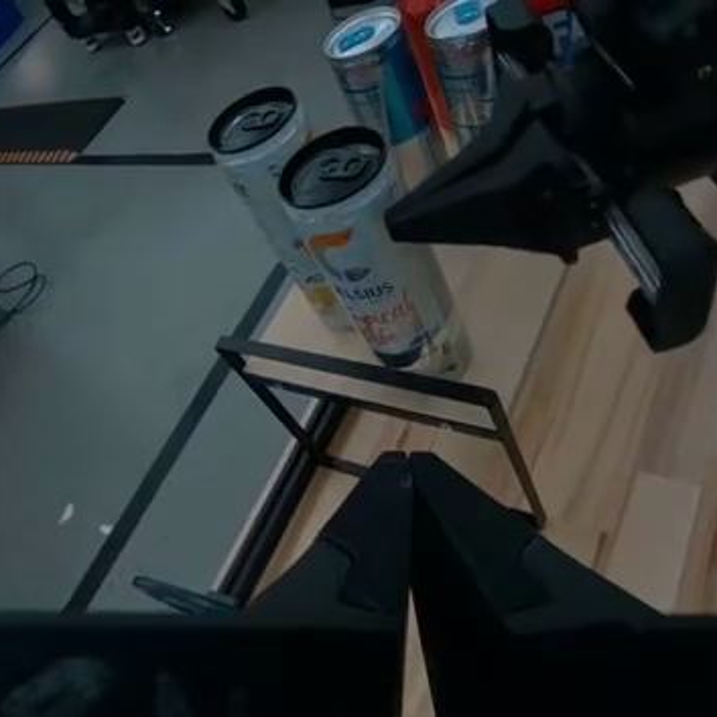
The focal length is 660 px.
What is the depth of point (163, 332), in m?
2.129
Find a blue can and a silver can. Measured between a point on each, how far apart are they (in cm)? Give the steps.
Blue can: at (368, 47), depth ≈ 39.8 cm
Silver can: at (258, 133), depth ≈ 34.6 cm
Gap in the image plane ≈ 9.2 cm
Depth gap = 39.8 - 34.6 = 5.2 cm
Distance = sqrt(gap in the image plane^2 + depth gap^2) = sqrt(9.2^2 + 5.2^2) = 10.6 cm
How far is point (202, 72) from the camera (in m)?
3.176
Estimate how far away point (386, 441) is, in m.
0.570
